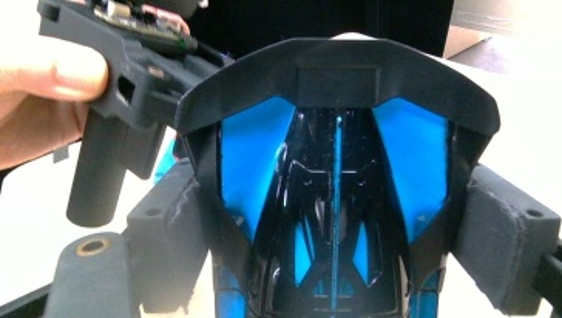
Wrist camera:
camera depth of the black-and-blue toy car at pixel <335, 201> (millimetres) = 72
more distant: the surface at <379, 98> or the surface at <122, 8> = surface at <122, 8>
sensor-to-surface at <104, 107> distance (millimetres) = 125
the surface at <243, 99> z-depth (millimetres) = 67
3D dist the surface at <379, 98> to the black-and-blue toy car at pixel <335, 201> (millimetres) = 24
